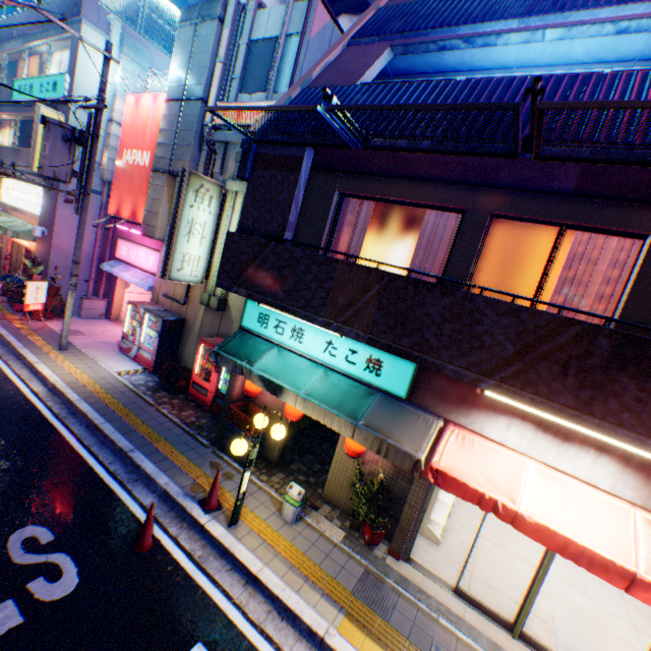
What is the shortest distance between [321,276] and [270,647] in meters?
5.66

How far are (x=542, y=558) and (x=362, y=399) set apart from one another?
155 inches

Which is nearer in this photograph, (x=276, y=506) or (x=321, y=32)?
(x=276, y=506)

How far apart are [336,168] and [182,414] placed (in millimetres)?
7938

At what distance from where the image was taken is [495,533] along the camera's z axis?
8.24 m

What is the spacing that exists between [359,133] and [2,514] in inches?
343

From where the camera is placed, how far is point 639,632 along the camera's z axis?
6.48 m

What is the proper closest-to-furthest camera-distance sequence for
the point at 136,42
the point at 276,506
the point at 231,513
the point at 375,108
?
the point at 375,108 → the point at 231,513 → the point at 276,506 → the point at 136,42

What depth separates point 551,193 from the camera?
512cm

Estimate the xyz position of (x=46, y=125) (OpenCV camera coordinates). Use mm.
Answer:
(-8008, -5733, 9336)

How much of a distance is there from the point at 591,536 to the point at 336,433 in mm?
7560

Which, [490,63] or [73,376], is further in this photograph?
[73,376]

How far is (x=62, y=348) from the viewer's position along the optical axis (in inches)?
451

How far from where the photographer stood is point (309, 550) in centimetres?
621

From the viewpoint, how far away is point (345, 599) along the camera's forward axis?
5453 millimetres

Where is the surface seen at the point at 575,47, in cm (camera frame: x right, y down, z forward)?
(472, -526, 615)

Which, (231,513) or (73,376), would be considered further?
(73,376)

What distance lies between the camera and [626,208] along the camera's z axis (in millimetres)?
4707

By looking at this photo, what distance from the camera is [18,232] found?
13945 mm

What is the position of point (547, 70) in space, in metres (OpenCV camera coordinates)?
(4.54, -5.20, 6.64)

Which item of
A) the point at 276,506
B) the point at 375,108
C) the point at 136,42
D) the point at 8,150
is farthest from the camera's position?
the point at 8,150

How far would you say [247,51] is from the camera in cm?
1041

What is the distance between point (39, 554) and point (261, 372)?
4.41m
